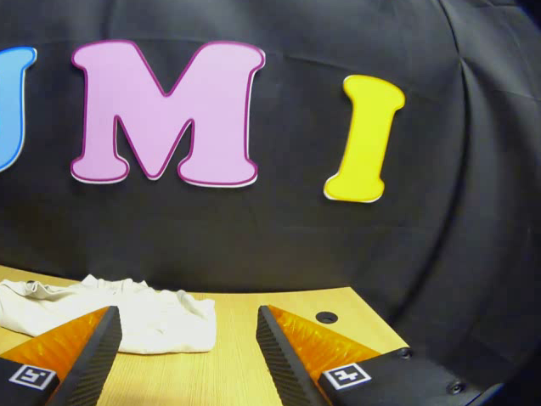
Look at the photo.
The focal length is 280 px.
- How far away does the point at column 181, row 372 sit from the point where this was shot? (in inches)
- It's about 14.3in away.
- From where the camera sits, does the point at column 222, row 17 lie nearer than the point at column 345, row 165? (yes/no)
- yes
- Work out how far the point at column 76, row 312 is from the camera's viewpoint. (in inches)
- It's 16.5in away.
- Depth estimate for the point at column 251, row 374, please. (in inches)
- About 15.4in from the camera.
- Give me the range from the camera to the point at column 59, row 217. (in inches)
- I'd say 17.7in.
